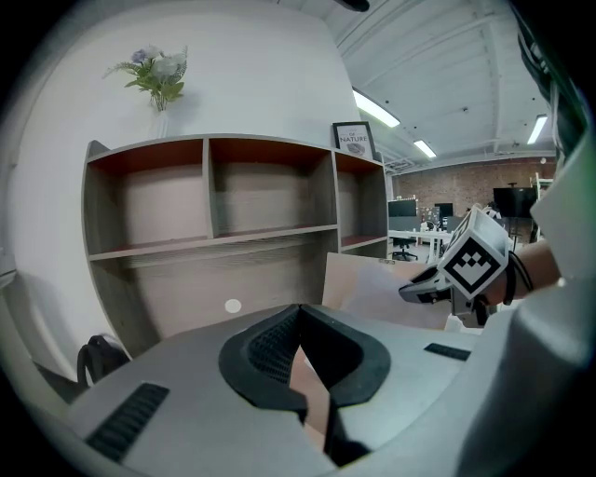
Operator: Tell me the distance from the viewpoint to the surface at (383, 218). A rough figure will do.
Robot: approximately 50 cm
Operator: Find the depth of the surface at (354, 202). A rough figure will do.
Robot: approximately 58 cm
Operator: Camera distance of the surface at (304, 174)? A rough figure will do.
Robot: approximately 47 cm
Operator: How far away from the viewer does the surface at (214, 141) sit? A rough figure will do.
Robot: approximately 24 cm
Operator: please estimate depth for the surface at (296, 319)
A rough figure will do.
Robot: approximately 10 cm
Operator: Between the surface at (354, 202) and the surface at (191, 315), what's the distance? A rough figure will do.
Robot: approximately 74 cm
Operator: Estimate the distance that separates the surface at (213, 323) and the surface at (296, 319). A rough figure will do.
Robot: approximately 45 cm
